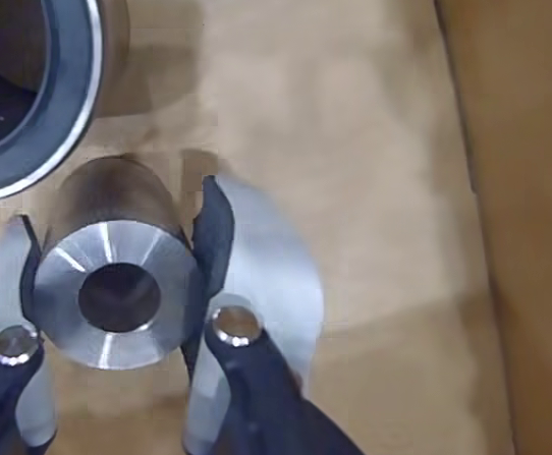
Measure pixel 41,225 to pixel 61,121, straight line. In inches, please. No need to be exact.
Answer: Roughly 3 in.
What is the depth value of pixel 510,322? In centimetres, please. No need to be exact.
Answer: Around 18 cm.
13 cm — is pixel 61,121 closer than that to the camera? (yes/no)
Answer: Yes
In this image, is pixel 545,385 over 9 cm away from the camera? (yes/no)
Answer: Yes
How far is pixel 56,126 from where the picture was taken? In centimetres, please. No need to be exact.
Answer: 7 cm from the camera.
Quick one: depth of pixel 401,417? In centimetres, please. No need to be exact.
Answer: 20 cm or so.
